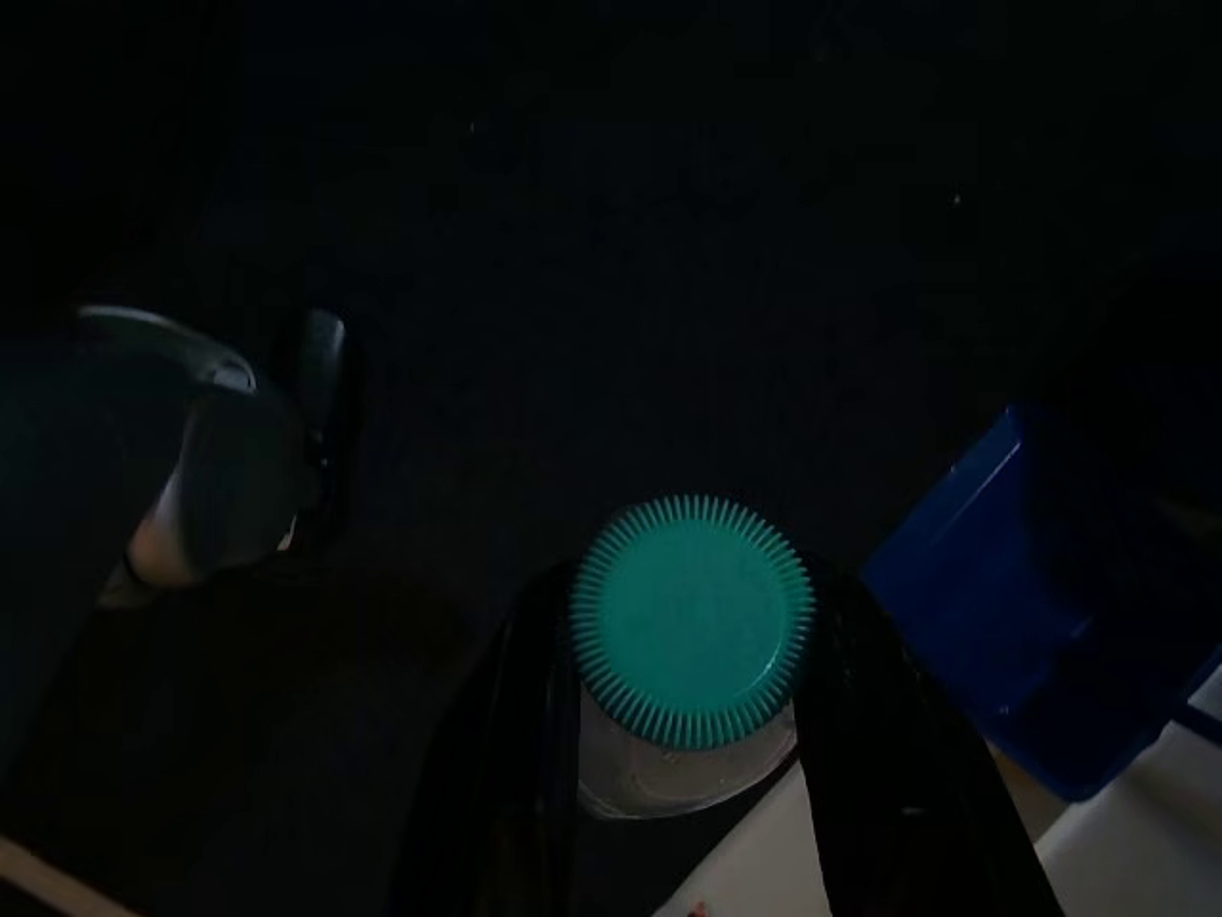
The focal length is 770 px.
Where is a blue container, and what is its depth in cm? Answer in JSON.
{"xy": [1051, 606], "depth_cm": 62.9}
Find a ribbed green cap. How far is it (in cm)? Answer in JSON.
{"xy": [694, 597], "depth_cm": 8.5}
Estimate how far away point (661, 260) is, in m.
0.598
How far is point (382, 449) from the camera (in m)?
0.598
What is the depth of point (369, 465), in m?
0.600
